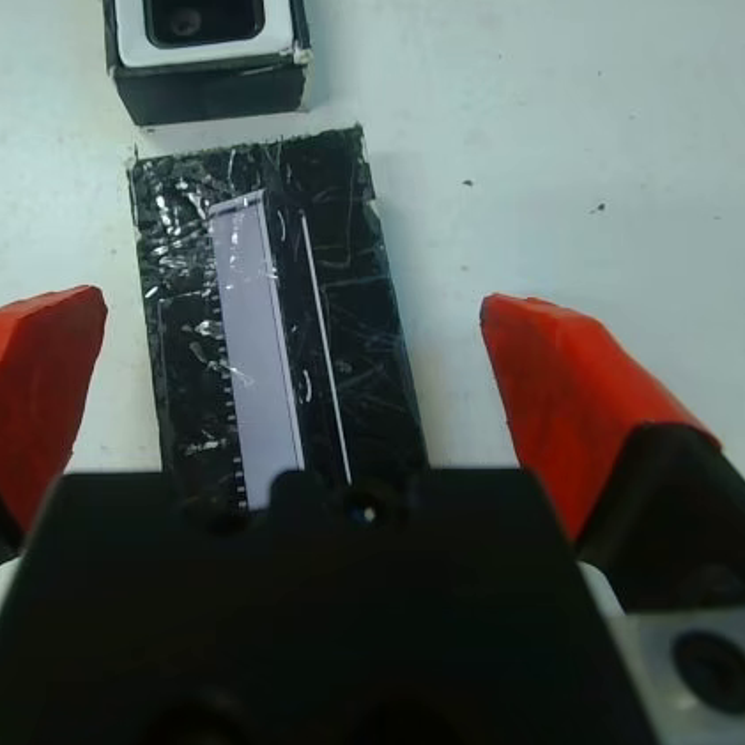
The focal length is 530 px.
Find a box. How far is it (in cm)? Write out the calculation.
Position in the image: (206, 61)
Opposite edges: (105, 18), (303, 6)
Size in the image = √((303 − 105)² + (18 − 6)²) = 198 px
Physical size ≈ 4.9 cm
Depth = focal length × physical size / size in the image = 530 × 4.9 / 198 = 13.1 cm
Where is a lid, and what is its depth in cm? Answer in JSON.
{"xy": [278, 317], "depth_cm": 11.7}
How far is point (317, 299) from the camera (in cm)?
11.8
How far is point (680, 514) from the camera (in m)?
0.069
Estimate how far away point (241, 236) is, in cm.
12.0
